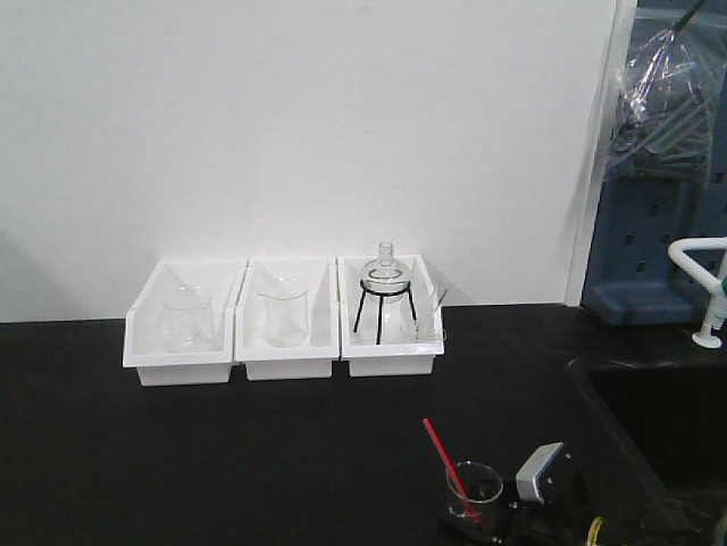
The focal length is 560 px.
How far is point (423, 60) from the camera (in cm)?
89.0
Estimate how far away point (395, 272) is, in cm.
90.0
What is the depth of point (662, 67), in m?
0.875
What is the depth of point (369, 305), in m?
1.046
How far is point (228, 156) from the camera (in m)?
0.933
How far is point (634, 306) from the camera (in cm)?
99.0
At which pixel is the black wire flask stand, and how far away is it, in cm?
(379, 312), 103.2 cm
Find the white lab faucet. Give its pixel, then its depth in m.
(707, 338), 0.942 m
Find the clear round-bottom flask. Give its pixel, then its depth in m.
(384, 280), 0.902 m
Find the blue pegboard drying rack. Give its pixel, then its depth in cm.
(634, 279), 105.7 cm
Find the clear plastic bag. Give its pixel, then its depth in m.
(665, 120), 0.877 m
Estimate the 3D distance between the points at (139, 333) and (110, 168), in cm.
29.4
